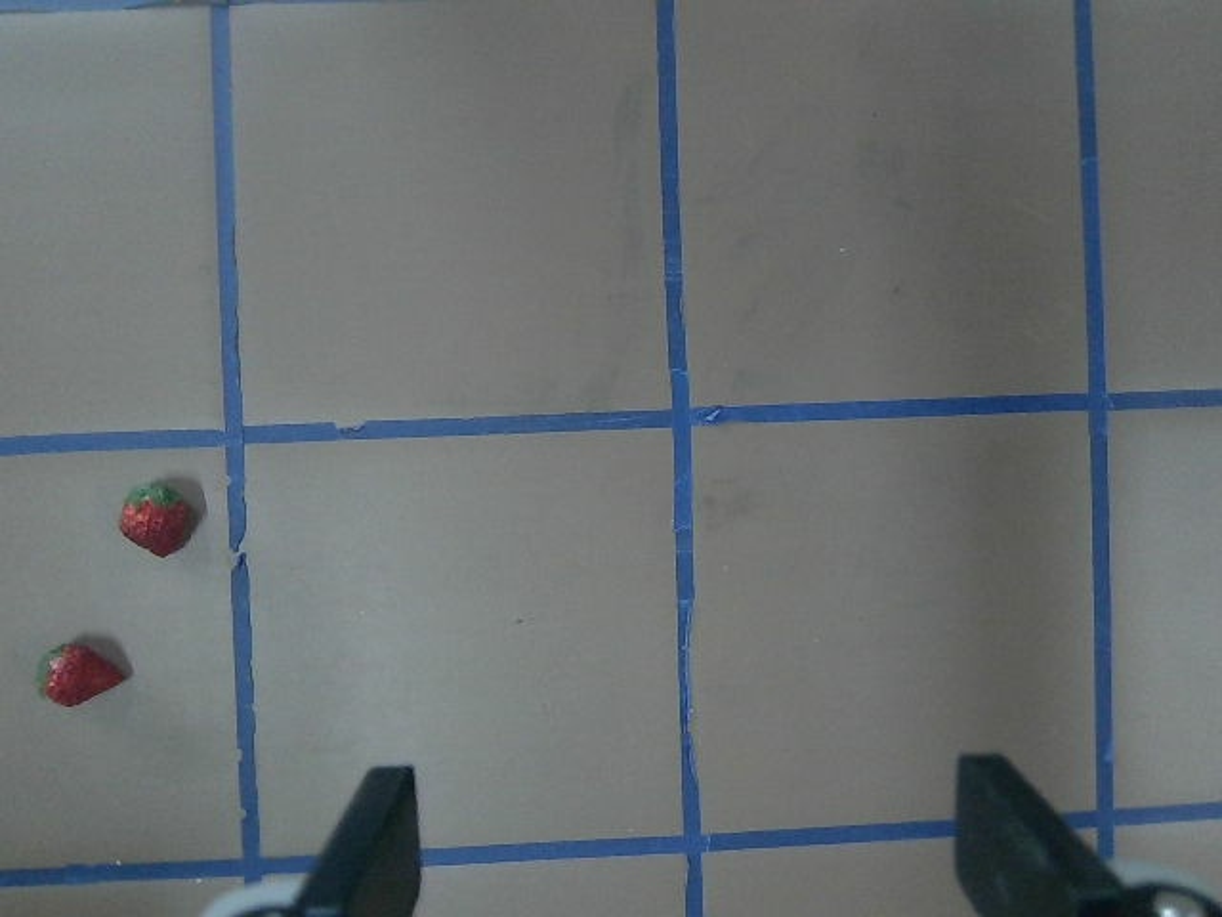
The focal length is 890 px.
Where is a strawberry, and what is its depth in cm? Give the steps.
Location: (155, 520)
Edges: (140, 546), (173, 490)
Span in pixels = sqrt((173 - 140)^2 + (546 - 490)^2) = 65 px
Actual span: about 3.3 cm
Depth = focal length * actual span / span in pixels = 890 * 3.3 / 65 = 45.2 cm
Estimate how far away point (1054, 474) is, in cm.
49.7
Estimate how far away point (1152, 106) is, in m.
0.491
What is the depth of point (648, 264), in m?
0.485
